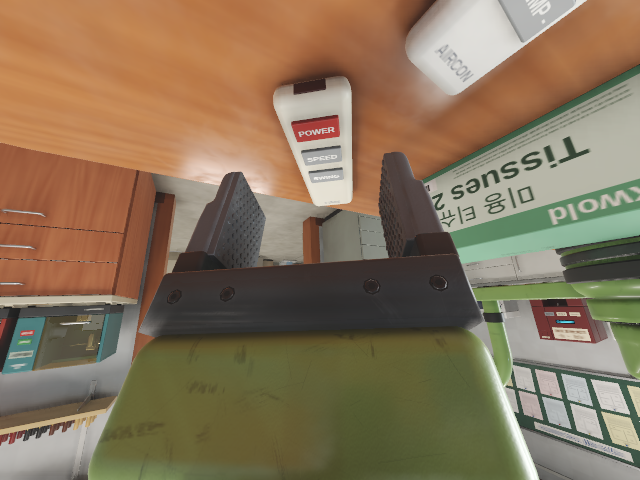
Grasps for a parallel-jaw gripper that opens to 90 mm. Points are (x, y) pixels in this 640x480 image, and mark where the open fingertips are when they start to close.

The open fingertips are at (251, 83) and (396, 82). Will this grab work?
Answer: No

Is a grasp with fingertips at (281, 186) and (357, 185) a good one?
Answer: No

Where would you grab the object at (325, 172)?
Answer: [[288, 162], [362, 153]]

